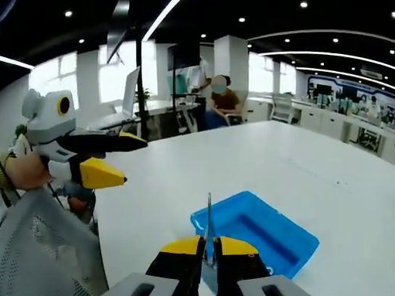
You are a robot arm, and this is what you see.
Seen from the camera, the blue container near 256,230 lies at a depth of 247 mm.
Seen from the camera, the spot at pixel 318,112 lies at a depth of 2019 mm.
The camera is separated from the spot at pixel 165,92 by 4231 mm.
The spot at pixel 297,245 lies at roughly 178 mm from the camera.
